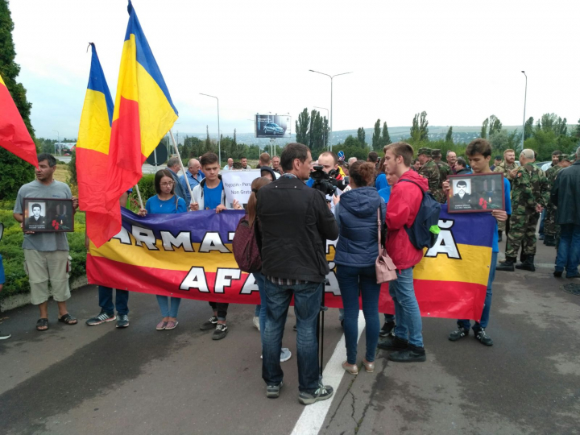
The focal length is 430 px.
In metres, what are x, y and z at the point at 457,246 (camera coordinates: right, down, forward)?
(1.77, 0.31, 4.49)

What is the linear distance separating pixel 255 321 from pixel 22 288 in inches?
130

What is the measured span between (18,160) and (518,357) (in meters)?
13.1

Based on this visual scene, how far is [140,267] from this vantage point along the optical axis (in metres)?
5.15

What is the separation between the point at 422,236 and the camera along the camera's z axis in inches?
153

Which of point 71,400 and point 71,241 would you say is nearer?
point 71,400

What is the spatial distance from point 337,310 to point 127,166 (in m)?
3.21

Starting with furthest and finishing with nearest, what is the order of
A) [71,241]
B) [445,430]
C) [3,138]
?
1. [71,241]
2. [3,138]
3. [445,430]

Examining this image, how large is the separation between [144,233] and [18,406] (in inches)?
88.1

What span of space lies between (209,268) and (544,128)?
263 feet

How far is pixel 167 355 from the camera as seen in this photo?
4359mm

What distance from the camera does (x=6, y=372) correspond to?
4.02m

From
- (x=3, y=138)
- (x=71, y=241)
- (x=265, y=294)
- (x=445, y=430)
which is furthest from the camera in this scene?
(x=71, y=241)

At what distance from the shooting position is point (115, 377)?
3.91 metres

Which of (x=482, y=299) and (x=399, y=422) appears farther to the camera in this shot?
(x=482, y=299)

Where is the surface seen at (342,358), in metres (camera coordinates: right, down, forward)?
(0.53, 1.40, 4.25)

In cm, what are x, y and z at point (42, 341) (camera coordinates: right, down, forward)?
(-275, 138, 471)

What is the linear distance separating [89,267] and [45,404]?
2.13 m

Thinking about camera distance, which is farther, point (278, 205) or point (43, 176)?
point (43, 176)

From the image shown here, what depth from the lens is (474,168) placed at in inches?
177

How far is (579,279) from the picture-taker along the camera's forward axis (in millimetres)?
6922

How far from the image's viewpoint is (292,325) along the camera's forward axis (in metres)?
5.19

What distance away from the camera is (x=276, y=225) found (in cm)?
320
